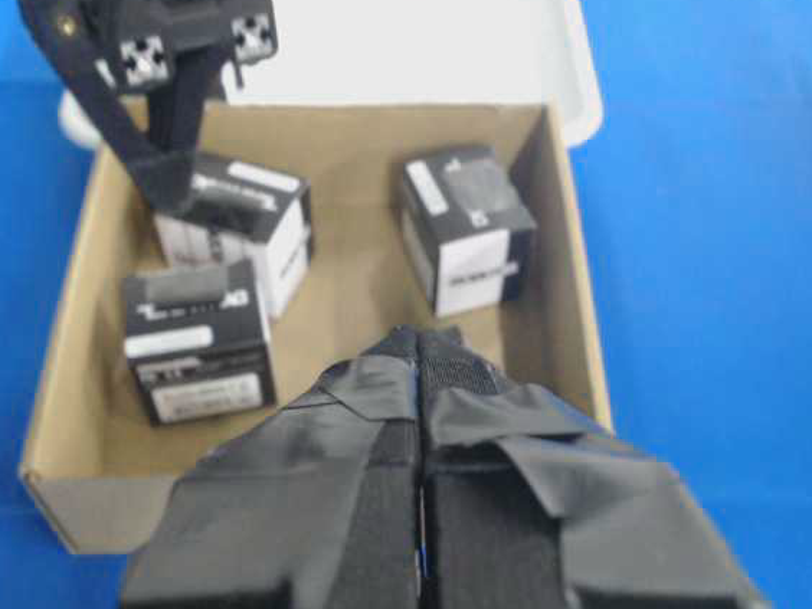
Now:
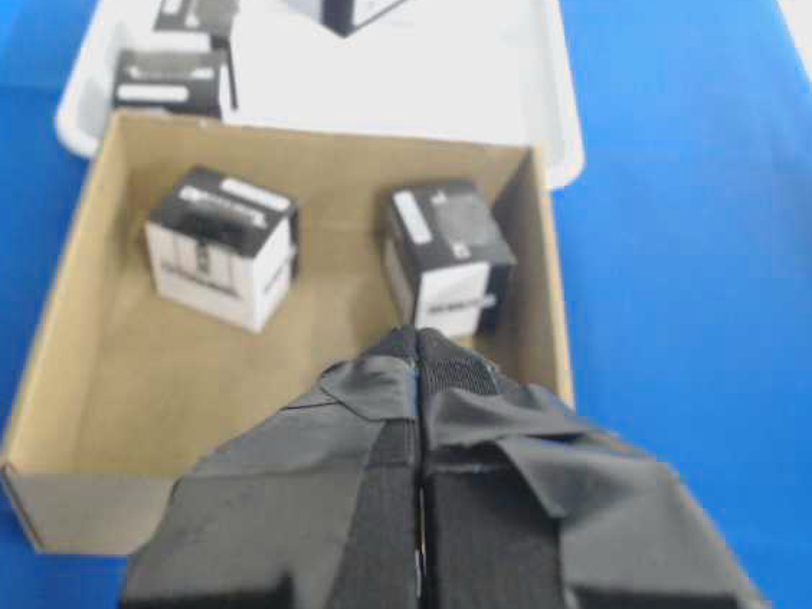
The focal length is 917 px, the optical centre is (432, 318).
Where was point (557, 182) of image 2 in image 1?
[576, 138]
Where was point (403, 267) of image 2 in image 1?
[422, 239]
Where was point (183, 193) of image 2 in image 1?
[191, 181]
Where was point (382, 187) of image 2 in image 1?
[394, 158]
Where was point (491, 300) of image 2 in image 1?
[514, 267]
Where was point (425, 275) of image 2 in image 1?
[444, 247]
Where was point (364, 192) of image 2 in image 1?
[377, 164]
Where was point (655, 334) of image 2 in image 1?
[688, 290]
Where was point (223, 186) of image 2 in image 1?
[231, 171]
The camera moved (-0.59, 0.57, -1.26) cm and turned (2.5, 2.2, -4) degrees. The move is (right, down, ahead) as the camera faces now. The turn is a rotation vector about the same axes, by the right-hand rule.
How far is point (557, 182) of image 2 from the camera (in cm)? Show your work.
In image 1: (576, 138)
Lens distortion: small
Corrected for the turn = (576, 138) rotated by (-2.5, -2.2, 4) degrees = (550, 189)
Disparity in x = 550 - 557 = -7 px, too small to triangulate
Estimated depth ≈ 50.1 cm
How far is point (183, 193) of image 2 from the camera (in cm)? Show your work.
In image 1: (191, 181)
Lens distortion: small
Corrected for the turn = (191, 181) rotated by (-2.5, -2.2, 4) degrees = (163, 203)
Disparity in x = 163 - 183 = -20 px
Pixels from centre = 163 - 432 = -269 px
Depth = (focal length × move right - pixels from centre × move ahead) / disparity = (917 × (-0.59) - (-269) × (-1.26)) / (-20) = (-541.03 - 338.94) / (-20) = -879.97 / (-20) = 44.0 cm
